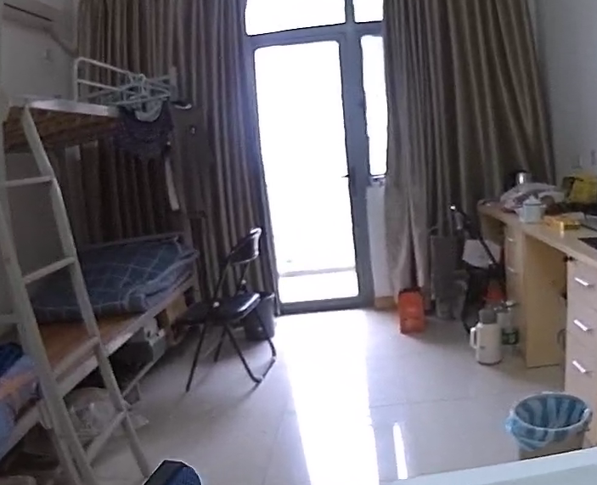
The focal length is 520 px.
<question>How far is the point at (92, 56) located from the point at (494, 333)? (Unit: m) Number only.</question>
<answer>3.40</answer>
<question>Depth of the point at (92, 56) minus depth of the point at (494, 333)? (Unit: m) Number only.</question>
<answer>1.13</answer>
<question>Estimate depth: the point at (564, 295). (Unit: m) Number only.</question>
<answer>2.24</answer>
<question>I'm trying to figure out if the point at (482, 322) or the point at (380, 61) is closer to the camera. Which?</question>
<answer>point at (482, 322)</answer>
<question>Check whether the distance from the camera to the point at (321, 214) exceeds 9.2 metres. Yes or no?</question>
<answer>no</answer>
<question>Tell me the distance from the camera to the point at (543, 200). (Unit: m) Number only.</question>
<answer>2.51</answer>
